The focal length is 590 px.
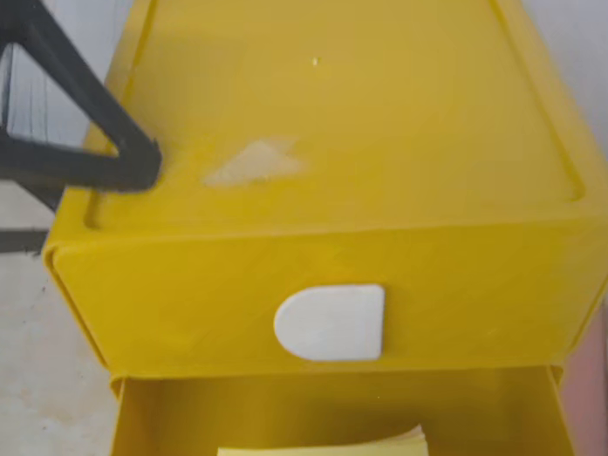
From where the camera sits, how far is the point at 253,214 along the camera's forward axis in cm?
19.2

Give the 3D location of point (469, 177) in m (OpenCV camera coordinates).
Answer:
(0.053, -0.015, 0.198)

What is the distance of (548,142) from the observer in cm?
20.6

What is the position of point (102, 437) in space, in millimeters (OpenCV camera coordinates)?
(-137, 132, 378)

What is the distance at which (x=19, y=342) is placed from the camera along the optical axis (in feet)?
1.425

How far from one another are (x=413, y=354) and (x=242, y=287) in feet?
0.236

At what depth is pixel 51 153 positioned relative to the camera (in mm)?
178

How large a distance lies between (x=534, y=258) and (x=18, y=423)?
356 millimetres

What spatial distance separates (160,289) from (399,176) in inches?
3.51

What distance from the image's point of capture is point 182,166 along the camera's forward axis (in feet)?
0.695

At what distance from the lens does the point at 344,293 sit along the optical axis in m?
0.197

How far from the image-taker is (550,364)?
0.750ft

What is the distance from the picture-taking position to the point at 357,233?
185 millimetres

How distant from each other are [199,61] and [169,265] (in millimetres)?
105

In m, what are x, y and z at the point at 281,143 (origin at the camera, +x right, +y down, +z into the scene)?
(-0.009, -0.028, 0.218)

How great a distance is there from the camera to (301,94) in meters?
0.238
